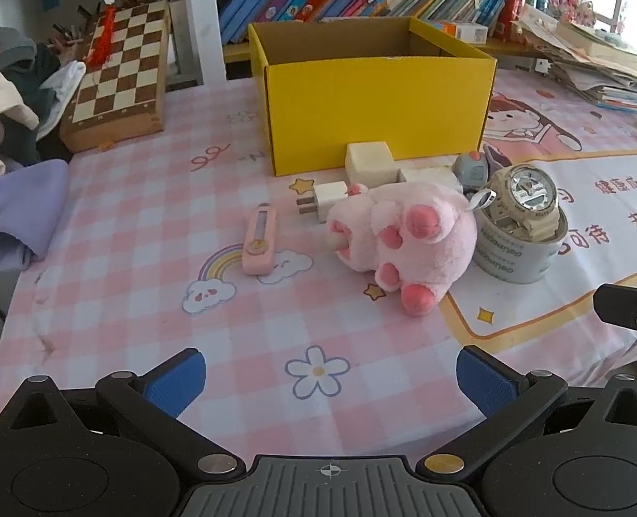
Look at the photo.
Question: distance camera pixel (362, 9)
Roughly is fine. Write numbers in words.
Answer: sixty-two centimetres

Question: distance from camera to pixel (585, 202)? Roughly is fine. Write numbers in words.
Answer: thirty-five centimetres

Question: Looking at this photo, is pixel (495, 31) farther from the camera than pixel (635, 217)? True or false?
Answer: true

Question: Camera distance of pixel (419, 205)? Roughly is fine. Write numbers in words.
Answer: twenty-two centimetres

Question: How much distance separates the camera from pixel (538, 163)? Roughly is fine. Write numbers in words.
Answer: forty centimetres

